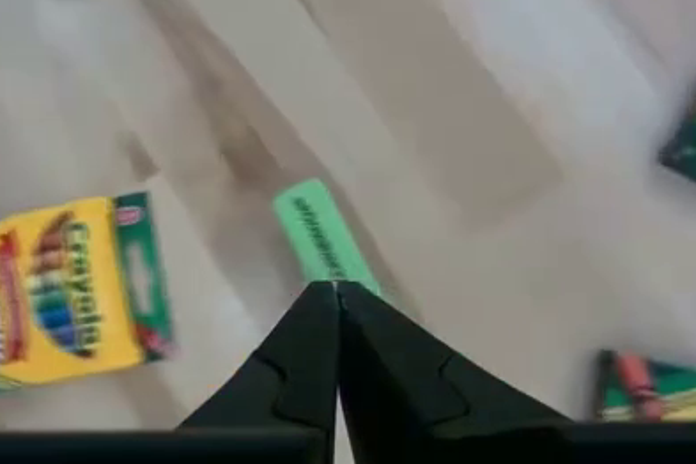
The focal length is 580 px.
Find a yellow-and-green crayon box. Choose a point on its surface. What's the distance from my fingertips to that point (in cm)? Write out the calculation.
Where the fingertips would meet: at (344, 313), depth ≈ 10.9 cm
Yellow-and-green crayon box: at (38, 307), depth ≈ 23.7 cm
Forward = object depth − fingertip depth = 23.7 − 10.9 = 12.8 cm
Right of the fingertips ≈ -11.3 cm
Down from the fingertips ≈ 2.0 cm
Total distance = √(forward² + right² + down²) = √(12.8² + (-11.3)² + 2.0²) = 17.2 cm
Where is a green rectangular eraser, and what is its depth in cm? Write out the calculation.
Location: (317, 232)
Edge pixels: (300, 260), (350, 233)
Span in pixels = √((350 − 300)² + (260 − 233)²) = 57 px
Real span ≈ 2.1 cm
Distance from the camera = focal length × real span / span in pixels = 580 × 2.1 / 57 = 21.4 cm
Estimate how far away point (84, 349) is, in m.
0.232
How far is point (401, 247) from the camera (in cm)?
22.4
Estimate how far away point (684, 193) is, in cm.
20.7
